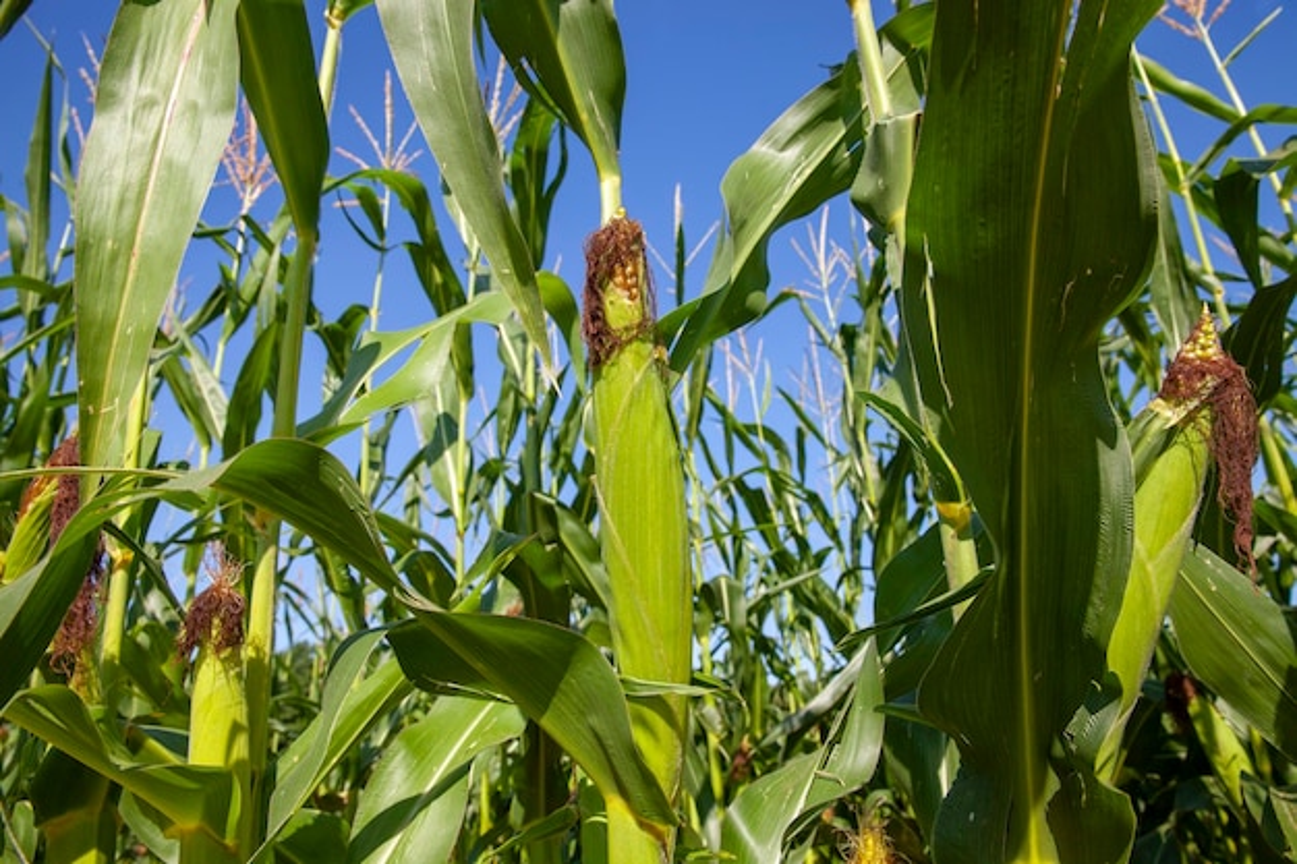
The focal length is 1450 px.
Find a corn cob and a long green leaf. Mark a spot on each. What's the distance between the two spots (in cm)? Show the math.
Corn cob: at (1177, 492), depth ~ 73.0 cm
Long green leaf: at (539, 690), depth ~ 71.3 cm
Difference across the image ~ 33.4 cm
Depth difference = 73.0 - 71.3 = 1.7 cm
Distance = sqrt(difference across the image**2 + depth difference**2) = sqrt(33.4**2 + 1.7**2) = 33.4 cm
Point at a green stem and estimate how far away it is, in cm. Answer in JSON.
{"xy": [270, 535], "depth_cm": 85.7}
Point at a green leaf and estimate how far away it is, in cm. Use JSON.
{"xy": [769, 206], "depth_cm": 86.7}
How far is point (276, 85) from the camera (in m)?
0.837
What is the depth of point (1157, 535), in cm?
72.7
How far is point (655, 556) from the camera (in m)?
0.723
